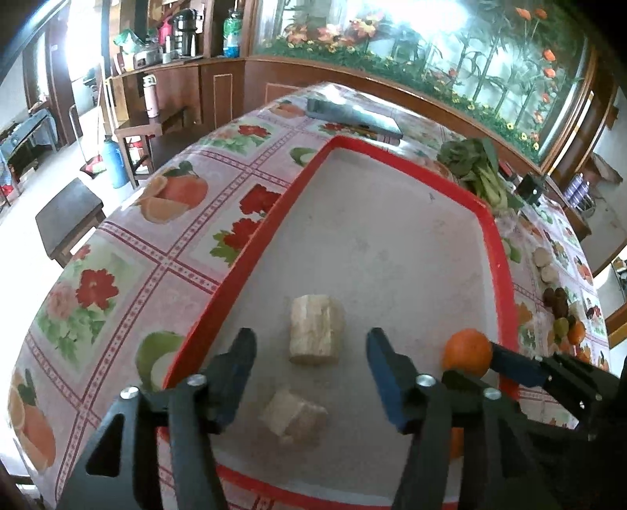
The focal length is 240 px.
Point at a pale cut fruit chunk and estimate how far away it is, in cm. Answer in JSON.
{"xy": [316, 314], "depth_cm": 12.0}
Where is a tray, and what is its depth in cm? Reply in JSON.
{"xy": [349, 231], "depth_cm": 18.9}
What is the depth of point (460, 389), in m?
0.104
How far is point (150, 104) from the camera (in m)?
0.805
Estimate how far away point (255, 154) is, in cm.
23.2
